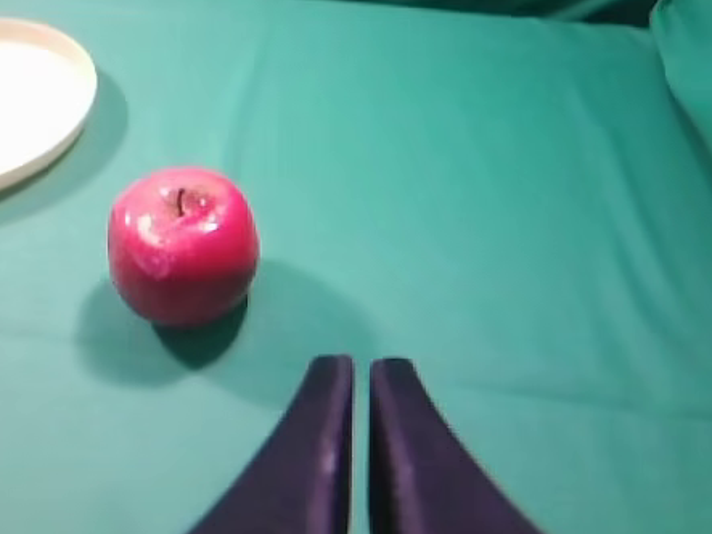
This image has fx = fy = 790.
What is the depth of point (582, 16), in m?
0.687
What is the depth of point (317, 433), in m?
0.093
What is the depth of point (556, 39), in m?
0.634
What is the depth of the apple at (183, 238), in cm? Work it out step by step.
Real size ~ 8.1 cm
Endpoints: (183, 168), (183, 327)
Apparent size = 327 - 168 = 159 px
Depth = focal length * real size / apparent size = 790 * 8.1 / 159 = 40.2 cm
